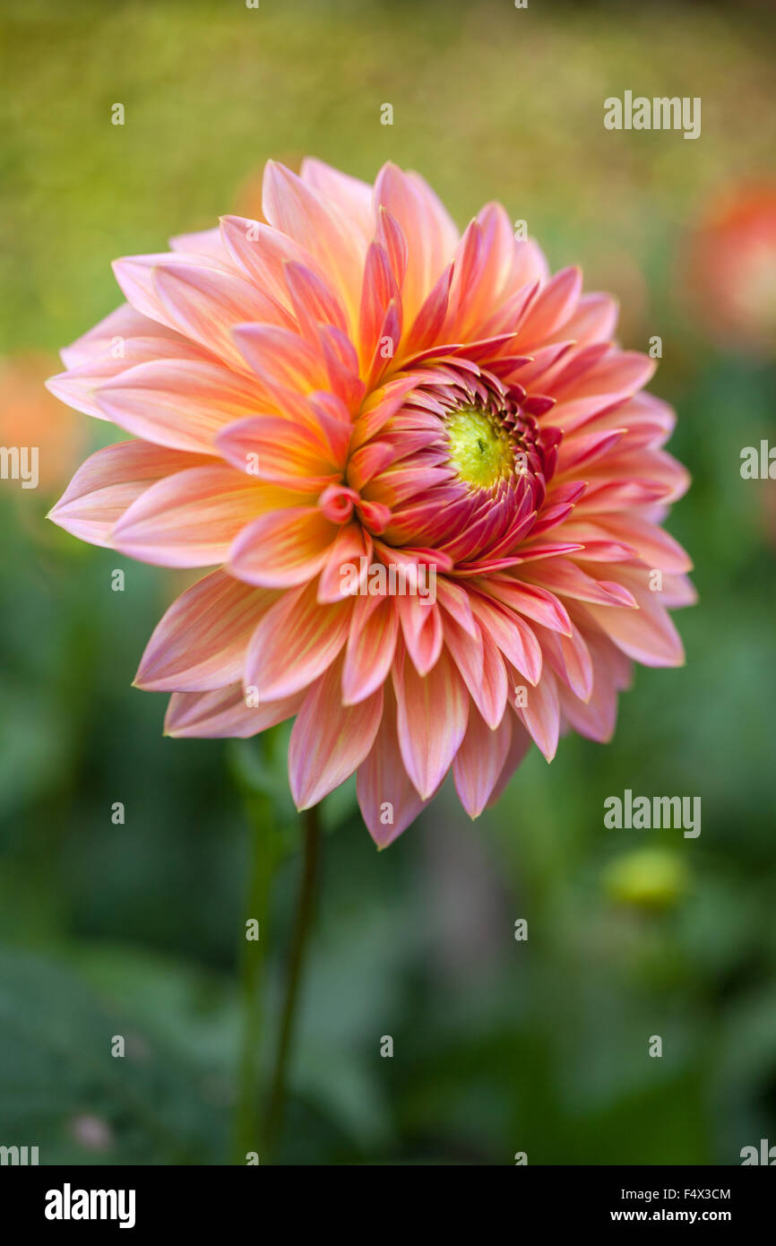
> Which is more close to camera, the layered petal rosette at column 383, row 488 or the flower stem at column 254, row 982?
layered petal rosette
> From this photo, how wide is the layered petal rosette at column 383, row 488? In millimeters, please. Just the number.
133
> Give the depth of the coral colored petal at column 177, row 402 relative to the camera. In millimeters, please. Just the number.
348
